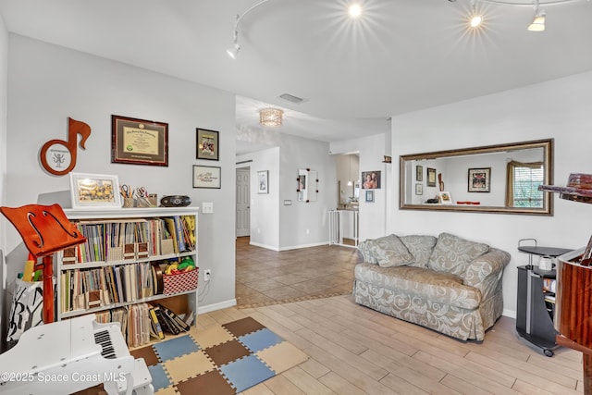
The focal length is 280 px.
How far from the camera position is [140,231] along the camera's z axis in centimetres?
246

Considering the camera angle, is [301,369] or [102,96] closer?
[301,369]

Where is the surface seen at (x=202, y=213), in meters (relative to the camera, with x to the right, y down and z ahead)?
(-1.04, 0.17, 3.09)

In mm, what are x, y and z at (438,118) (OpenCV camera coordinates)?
(1861, -1024, 3631)

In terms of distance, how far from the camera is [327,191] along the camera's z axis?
23.9ft

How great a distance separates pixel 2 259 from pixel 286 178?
4.93 m

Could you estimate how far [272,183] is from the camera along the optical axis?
6.60 meters

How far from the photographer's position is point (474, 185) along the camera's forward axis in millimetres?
3340

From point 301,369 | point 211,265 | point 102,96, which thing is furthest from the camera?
point 211,265

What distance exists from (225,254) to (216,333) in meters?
0.89

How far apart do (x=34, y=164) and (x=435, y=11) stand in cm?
316

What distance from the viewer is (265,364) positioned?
2137 mm

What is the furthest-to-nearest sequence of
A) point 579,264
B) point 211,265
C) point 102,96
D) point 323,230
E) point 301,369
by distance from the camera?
point 323,230, point 211,265, point 102,96, point 301,369, point 579,264

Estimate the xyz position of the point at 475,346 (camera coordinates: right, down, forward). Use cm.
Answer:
(156, 129, 242)

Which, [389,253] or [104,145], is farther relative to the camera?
[389,253]

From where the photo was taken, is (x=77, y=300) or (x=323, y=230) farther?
(x=323, y=230)

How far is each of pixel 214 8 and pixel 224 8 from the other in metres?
0.07

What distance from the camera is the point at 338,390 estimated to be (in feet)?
6.07

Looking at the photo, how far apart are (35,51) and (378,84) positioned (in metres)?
3.07

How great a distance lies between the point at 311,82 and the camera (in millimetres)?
2975

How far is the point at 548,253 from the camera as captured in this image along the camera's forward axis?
246cm

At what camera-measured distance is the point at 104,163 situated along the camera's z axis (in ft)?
8.23

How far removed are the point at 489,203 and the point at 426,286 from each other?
4.43 feet
